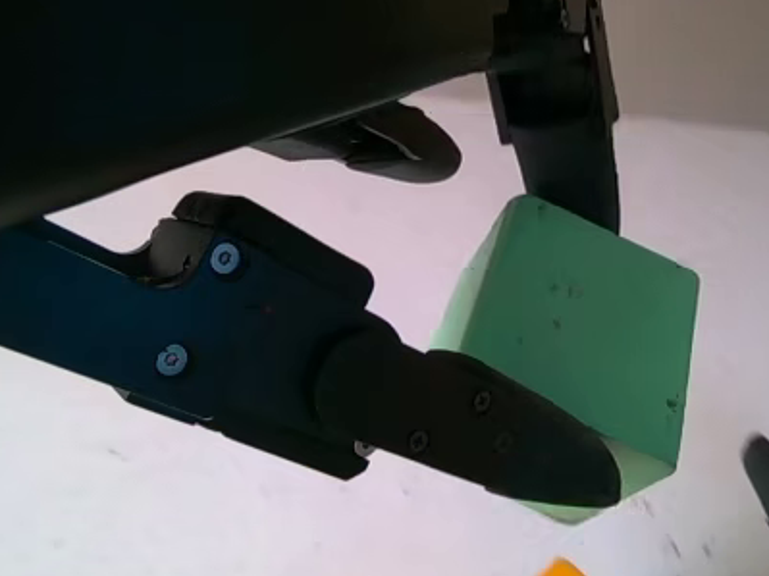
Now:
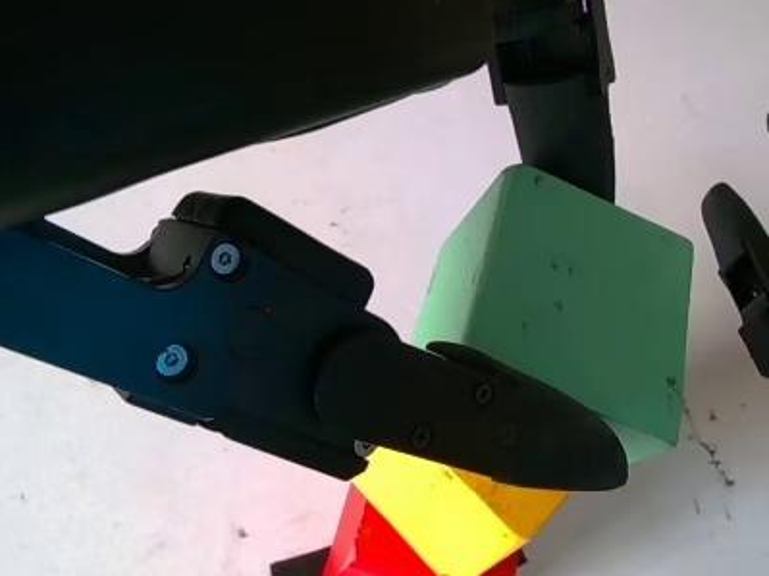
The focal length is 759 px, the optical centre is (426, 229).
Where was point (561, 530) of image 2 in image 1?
out of view
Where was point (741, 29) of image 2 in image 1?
[751, 295]
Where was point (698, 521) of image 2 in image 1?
out of view
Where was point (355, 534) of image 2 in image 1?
out of view
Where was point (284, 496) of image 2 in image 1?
out of view
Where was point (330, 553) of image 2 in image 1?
out of view
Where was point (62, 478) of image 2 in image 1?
out of view
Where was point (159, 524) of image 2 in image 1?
out of view
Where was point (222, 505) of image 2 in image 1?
out of view
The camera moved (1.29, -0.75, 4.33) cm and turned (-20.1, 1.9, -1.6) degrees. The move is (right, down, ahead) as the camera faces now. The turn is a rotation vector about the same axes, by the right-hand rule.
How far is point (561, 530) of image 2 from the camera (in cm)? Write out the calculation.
Same point in image 1: out of view, so can't triangulate
Depth by eye ≈ 26.1 cm
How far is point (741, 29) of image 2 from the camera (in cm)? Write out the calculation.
Same point in image 1: (751, 295)
Lens distortion: small
With the camera's turn undone = (751, 295) rotated by (20.1, -1.9, 1.6) degrees = (732, 34)
Disparity in x = 732 - 741 = -9 px, too small to triangulate
Depth by eye ≈ 47.0 cm
